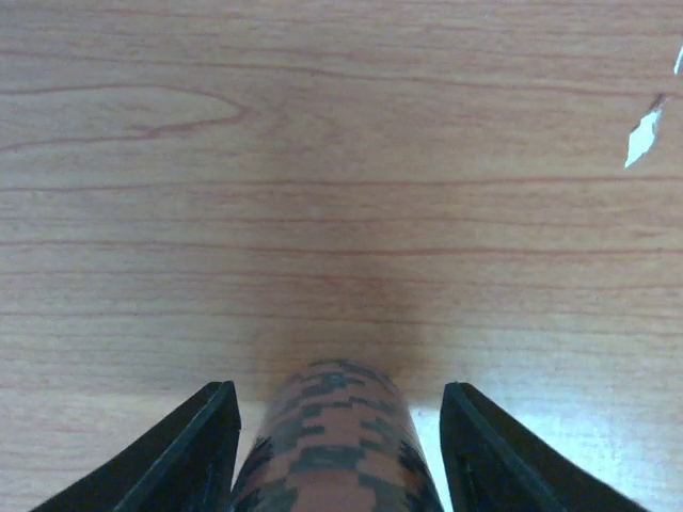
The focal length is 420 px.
The distance between the camera and the small white scrap at <644, 137> comes out to 10 centimeters.
In this photo, of the spot at <557, 252> and the spot at <391, 489>, the more distant one is the spot at <557, 252>.
In camera coordinates, the spot at <302, 424> has a depth of 8 centimeters.
The estimated distance from the small white scrap at <644, 137> to the spot at <51, 272> is 16 centimeters.
In this image, the depth of the spot at <297, 378> is roughly 11 centimeters.
As the crow flies, the spot at <441, 357> to the spot at <297, 378> is 4 centimeters.
The range from the camera to the spot at <388, 53> is 10 centimeters.
